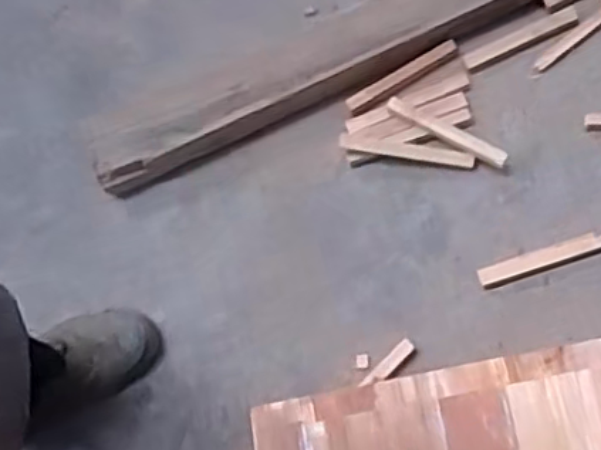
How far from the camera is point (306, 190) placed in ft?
3.574

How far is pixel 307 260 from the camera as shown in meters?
1.068

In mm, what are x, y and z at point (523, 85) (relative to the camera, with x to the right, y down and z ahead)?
(318, -198, 1093)

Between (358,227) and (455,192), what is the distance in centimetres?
13.9

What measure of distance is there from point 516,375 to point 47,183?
711 millimetres

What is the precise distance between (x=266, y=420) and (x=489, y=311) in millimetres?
312

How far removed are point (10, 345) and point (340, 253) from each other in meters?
0.438

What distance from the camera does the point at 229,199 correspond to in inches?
43.18

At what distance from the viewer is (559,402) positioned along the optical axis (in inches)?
33.52

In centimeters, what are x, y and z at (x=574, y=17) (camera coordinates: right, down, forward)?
(40.1, -30.3, 111.1)

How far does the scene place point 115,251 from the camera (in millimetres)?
1100

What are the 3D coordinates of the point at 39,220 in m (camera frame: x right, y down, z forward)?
(-0.363, -0.008, 1.170)

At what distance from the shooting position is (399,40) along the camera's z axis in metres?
1.088

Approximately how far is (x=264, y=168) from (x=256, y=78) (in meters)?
0.124

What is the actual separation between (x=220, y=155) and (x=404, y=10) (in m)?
0.329

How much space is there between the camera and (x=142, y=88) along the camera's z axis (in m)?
1.171

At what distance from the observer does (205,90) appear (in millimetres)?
1116

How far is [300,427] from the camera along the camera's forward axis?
2.924ft
